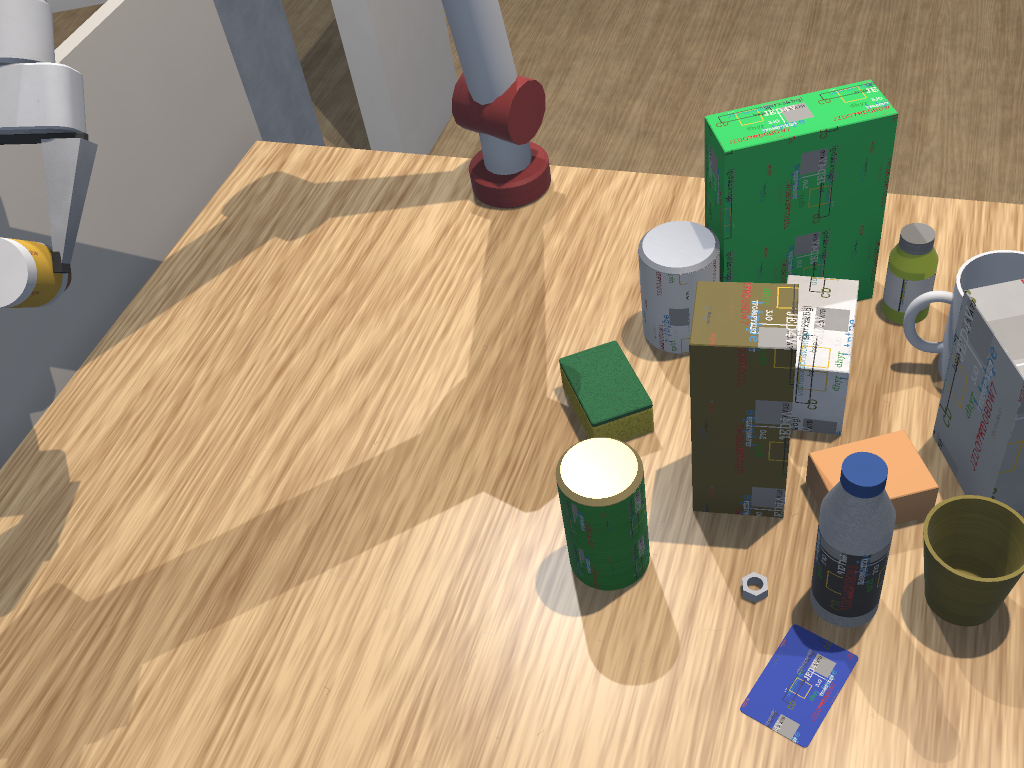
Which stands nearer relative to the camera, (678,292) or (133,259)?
(678,292)

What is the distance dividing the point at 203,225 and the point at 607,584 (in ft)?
2.325

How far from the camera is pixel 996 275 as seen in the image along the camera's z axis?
0.966 metres

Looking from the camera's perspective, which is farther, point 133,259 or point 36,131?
point 133,259

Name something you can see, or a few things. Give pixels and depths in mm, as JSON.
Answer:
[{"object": "bottle", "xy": [29, 275], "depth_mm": 747}, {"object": "card", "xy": [799, 685], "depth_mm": 812}]

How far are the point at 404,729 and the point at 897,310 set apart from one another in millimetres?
593

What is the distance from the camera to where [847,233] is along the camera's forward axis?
1.009 m

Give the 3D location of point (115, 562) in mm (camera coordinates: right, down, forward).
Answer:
(-353, 159, 977)

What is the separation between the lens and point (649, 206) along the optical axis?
4.002 ft

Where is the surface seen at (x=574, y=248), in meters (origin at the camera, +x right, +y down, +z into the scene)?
(0.068, -0.147, 1.188)

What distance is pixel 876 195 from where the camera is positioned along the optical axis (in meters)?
0.983

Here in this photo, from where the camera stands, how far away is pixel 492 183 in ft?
4.035

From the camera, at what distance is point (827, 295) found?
38.28 inches

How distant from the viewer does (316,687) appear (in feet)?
2.838

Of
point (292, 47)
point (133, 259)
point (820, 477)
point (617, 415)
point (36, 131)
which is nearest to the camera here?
point (36, 131)

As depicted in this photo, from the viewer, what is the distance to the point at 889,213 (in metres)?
1.159

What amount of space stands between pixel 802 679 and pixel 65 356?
0.792 m

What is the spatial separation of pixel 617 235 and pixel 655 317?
0.620 feet
